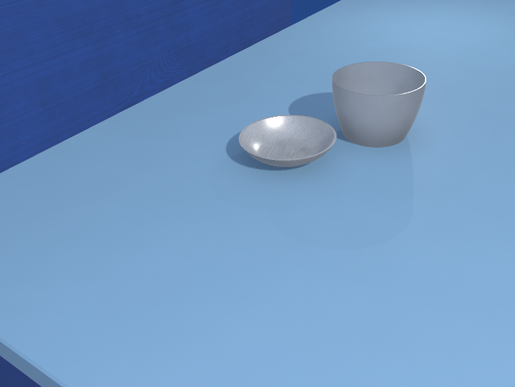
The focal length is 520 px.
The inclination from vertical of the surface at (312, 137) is 54 deg.
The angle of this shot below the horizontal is 34 deg.
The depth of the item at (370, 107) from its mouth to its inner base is 6 cm.
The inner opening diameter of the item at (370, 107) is 11 cm.
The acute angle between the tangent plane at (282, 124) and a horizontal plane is 50 deg.
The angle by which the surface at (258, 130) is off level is 50 deg.
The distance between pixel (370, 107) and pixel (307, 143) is 9 cm.
